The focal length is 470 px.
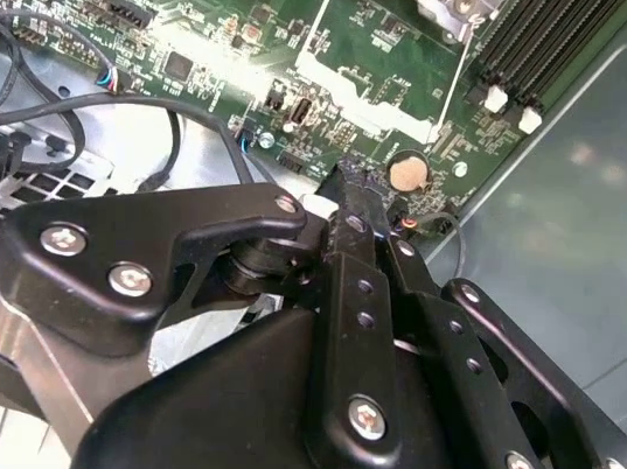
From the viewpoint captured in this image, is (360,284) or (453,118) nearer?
(360,284)

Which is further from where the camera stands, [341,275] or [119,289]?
[341,275]

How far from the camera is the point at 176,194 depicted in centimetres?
9.6

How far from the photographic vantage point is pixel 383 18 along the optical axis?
0.644ft

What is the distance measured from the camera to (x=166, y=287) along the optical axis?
7.3 cm

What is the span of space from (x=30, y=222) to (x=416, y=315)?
0.241 feet

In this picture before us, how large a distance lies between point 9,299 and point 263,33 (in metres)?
0.168

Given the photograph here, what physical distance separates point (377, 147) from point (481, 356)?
0.158 m

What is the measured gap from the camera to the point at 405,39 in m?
0.201

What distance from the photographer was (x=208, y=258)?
98 millimetres

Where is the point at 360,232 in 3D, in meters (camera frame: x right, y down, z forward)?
(0.013, -0.001, 0.124)

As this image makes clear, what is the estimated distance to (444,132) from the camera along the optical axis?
227 millimetres

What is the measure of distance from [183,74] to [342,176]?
10.5cm

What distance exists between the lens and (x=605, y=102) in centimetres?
19.1

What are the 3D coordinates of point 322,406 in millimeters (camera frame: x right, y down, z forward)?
(1, 23, 62)

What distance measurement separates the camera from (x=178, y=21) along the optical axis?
199 millimetres

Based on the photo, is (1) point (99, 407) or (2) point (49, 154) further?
(2) point (49, 154)
